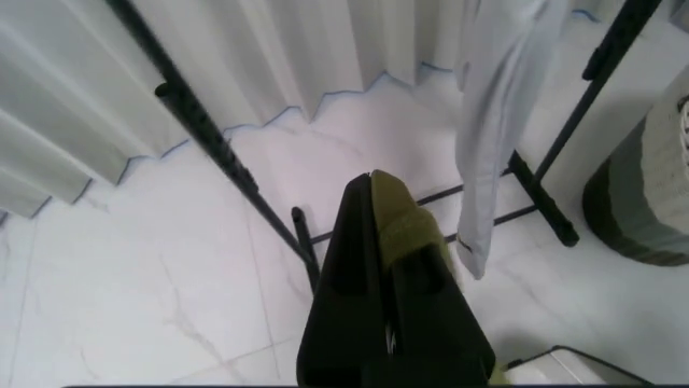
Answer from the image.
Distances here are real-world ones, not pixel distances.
What is the Euclidean distance between the spot at pixel (240, 220) and the spot at pixel (225, 63)?
About 50.4 centimeters
In this photo, does the spot at pixel (143, 192) lie less than 300 centimeters from the point the shot was taken from? (yes/no)
Yes
Give me the depth of the spot at pixel (40, 266).
About 119.4 centimeters
please estimate depth for the spot at pixel (240, 220)
About 116.6 centimeters
Estimate how far from the lens the spot at pixel (67, 275) is.
About 116.3 centimeters
i need the depth for the spot at pixel (326, 144)
About 125.0 centimeters
Where along the depth axis is the spot at pixel (599, 105), counting from the camera?
About 115.8 centimeters
Camera distance of the spot at pixel (225, 63)?
About 106.9 centimeters
